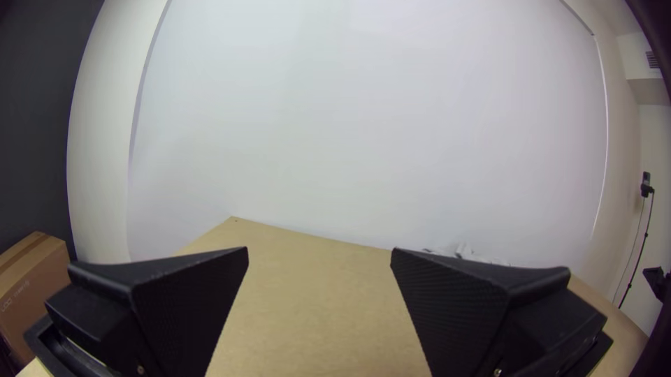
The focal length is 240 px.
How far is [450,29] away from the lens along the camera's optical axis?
47.5 centimetres

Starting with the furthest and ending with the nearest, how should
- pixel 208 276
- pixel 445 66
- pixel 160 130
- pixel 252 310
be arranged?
pixel 160 130 > pixel 445 66 > pixel 252 310 > pixel 208 276

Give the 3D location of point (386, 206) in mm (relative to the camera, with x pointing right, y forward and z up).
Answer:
(158, 565, -36)

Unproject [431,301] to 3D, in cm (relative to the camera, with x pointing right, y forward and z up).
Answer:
(3.9, 7.2, -3.9)

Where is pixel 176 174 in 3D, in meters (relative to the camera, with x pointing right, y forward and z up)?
(-0.396, 0.583, 0.046)

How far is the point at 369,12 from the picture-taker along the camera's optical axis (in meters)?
0.487

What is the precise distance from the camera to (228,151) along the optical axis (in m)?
0.564

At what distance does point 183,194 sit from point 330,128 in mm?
429

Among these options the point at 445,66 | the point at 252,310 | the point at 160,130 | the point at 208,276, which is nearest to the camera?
the point at 208,276

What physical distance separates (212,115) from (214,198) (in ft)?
0.706

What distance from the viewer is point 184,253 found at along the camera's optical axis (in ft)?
1.162

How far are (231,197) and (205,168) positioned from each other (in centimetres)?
10.4

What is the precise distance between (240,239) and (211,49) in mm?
507

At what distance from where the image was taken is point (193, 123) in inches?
22.04

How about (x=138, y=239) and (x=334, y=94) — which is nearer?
(x=334, y=94)

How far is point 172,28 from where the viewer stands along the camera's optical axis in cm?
52.4

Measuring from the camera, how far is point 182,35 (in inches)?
20.69

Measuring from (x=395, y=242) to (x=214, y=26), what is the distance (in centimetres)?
77.4

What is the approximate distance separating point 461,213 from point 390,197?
21.0 cm

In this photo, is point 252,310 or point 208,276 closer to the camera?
point 208,276

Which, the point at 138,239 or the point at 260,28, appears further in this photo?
the point at 138,239

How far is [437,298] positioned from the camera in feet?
0.226

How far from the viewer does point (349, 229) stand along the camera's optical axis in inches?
22.78
